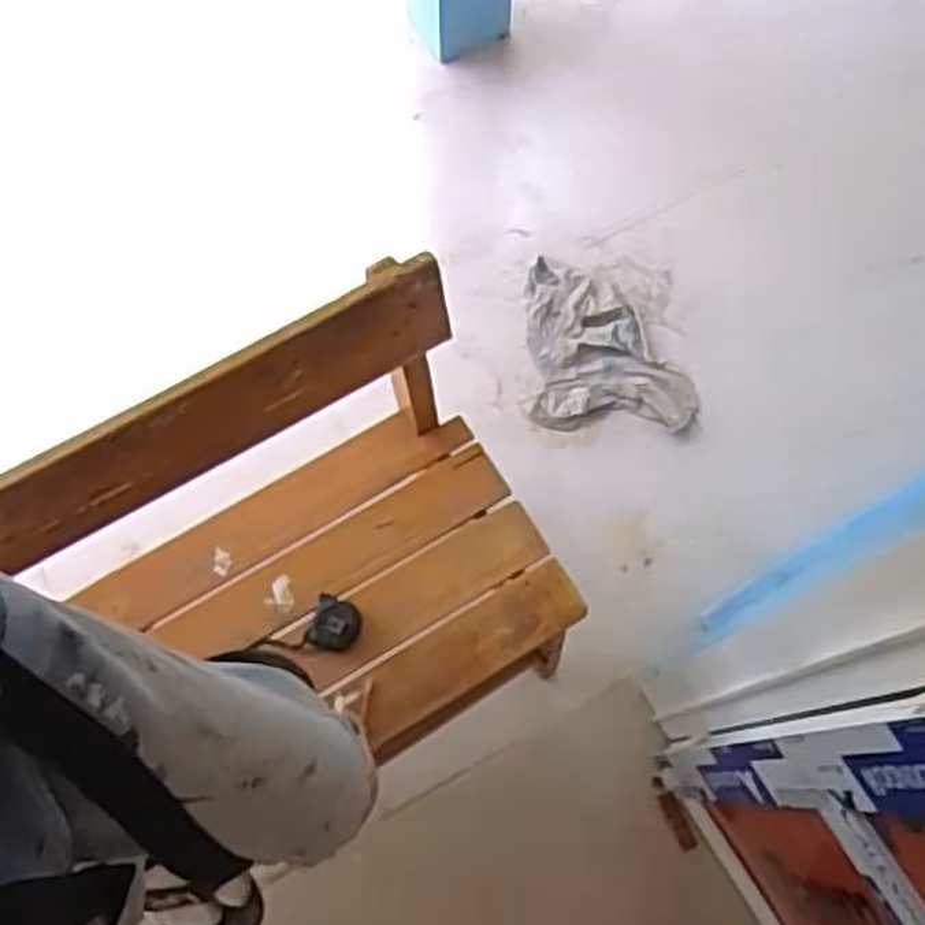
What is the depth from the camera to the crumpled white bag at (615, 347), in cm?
191.7
